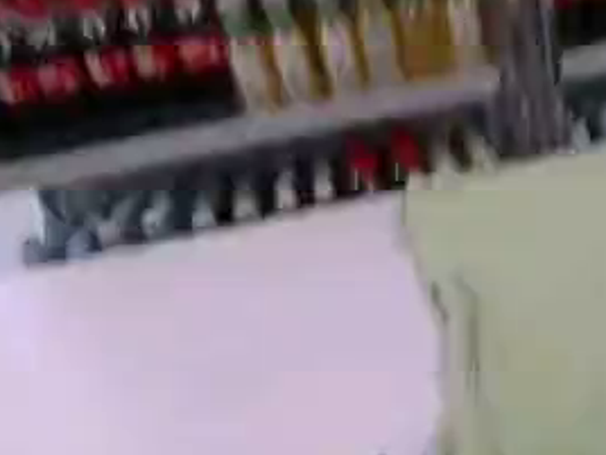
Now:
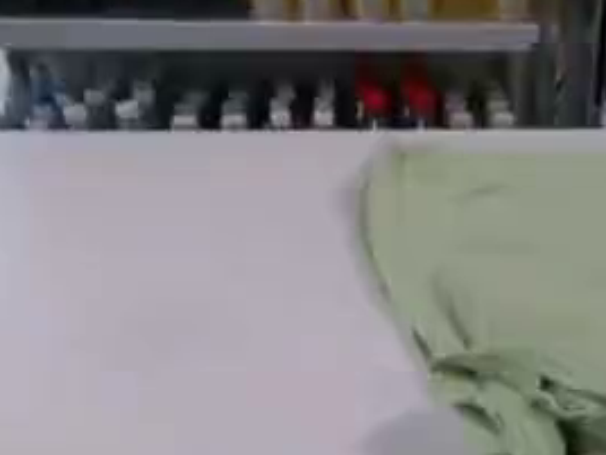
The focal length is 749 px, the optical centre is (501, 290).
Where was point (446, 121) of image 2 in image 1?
[433, 167]
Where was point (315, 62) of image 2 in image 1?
[307, 141]
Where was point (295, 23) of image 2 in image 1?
[283, 113]
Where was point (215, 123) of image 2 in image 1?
[230, 213]
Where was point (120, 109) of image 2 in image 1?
[146, 218]
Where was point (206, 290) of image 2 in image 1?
[261, 344]
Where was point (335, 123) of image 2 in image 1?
[336, 193]
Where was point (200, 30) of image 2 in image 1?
[203, 137]
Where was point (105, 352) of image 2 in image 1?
[200, 398]
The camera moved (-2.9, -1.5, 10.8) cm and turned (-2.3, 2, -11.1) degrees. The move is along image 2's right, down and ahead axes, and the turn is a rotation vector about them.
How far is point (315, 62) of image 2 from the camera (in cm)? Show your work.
Same point in image 1: (307, 141)
Lens distortion: small
With the camera's turn undone = (307, 141) rotated by (2.3, -2, 11.1) degrees = (313, 70)
Shift in y = 70 − 62 = 8 px, too small to triangulate
Estimated depth ≈ 134.1 cm
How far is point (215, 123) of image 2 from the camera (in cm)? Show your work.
Same point in image 1: (230, 213)
Lens distortion: small
With the camera's turn undone = (230, 213) rotated by (2.3, -2, 11.1) degrees = (222, 127)
Shift in x = 222 − 215 = 7 px, too small to triangulate
Estimated depth ≈ 121.1 cm
